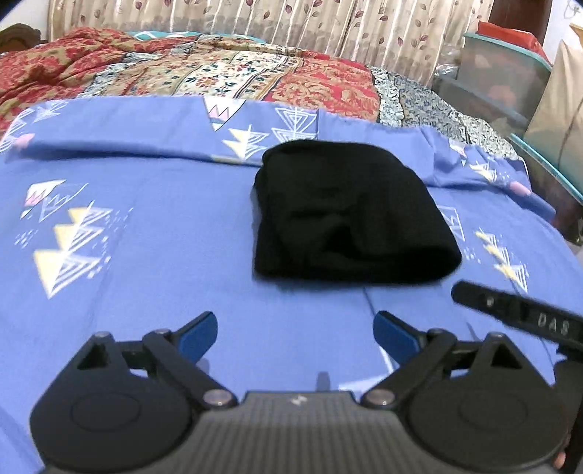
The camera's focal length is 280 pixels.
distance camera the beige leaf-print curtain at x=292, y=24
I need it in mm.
952 millimetres.
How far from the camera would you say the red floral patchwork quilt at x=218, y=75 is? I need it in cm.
48.6 centimetres.
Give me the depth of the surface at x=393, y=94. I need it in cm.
71.1 centimetres.
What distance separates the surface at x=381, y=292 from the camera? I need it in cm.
26.7 centimetres.
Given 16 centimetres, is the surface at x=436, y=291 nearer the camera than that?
No.
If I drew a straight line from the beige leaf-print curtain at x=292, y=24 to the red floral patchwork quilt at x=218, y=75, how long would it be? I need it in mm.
780 millimetres.
